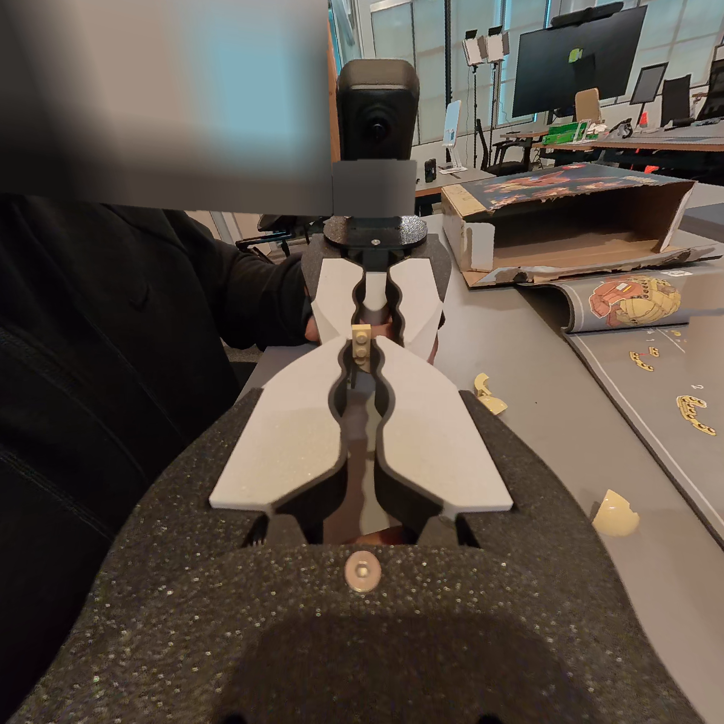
### The spot at pixel x=106, y=286 or the spot at pixel x=662, y=337, which one's closer?
spot at pixel x=106, y=286

### Work out which of the spot at pixel x=637, y=160 and the spot at pixel x=680, y=398 is closer to the camera.
spot at pixel x=680, y=398

### between the spot at pixel x=591, y=691 and the spot at pixel x=642, y=416 which is further from camera
spot at pixel x=642, y=416

